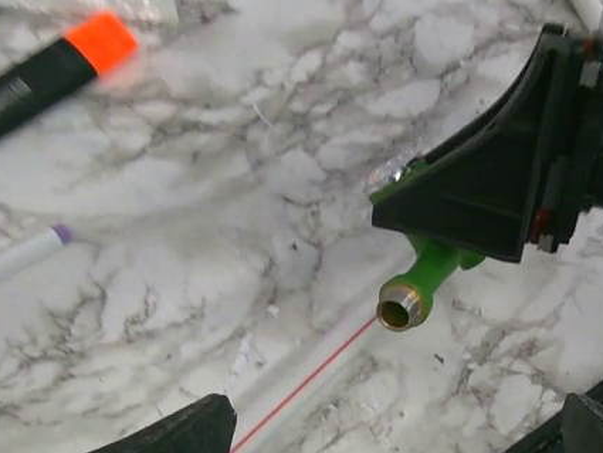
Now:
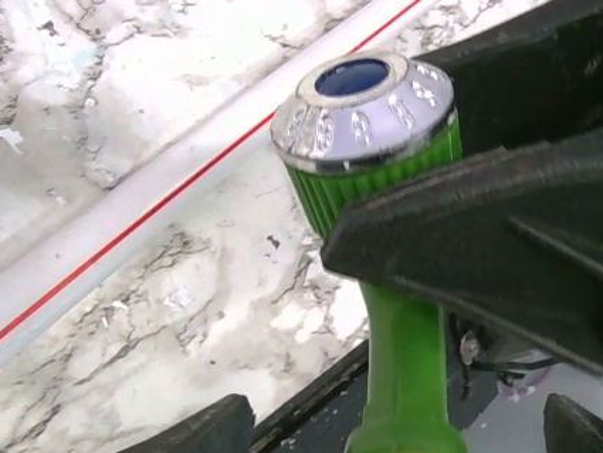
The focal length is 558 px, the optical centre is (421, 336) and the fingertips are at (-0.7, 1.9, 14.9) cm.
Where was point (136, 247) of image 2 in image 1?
[340, 367]
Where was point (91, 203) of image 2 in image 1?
[315, 342]
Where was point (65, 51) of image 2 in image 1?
[302, 257]
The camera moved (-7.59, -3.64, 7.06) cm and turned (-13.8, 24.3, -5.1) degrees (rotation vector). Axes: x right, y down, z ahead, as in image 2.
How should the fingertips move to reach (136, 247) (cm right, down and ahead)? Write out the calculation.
Match in image 1: (340, 367)
Lens distortion: small
With the camera's turn undone = (340, 367) rotated by (13.8, -24.3, 5.1) degrees = (63, 202)
Disparity in x = 63 - 136 = -73 px
Pixels from centre = 63 - 421 = -358 px
Depth = (focal length × move right - pixels from centre × move ahead) / disparity = (558 × (-7.59) - (-358) × 7.06) / (-73) = (-4235.22 - (-2527.48)) / (-73) = -1707.74 / (-73) = 23.4 cm
Right of the camera ≈ -12.1 cm
Down from the camera ≈ -3.8 cm
Offset = (right, down, depth) - fingertips = (-12.1, -3.8, 23.4) - (-0.7, 1.9, 14.9) = (-11.4, -5.7, 8.5) cm
Is that point where the fingertips would close? no
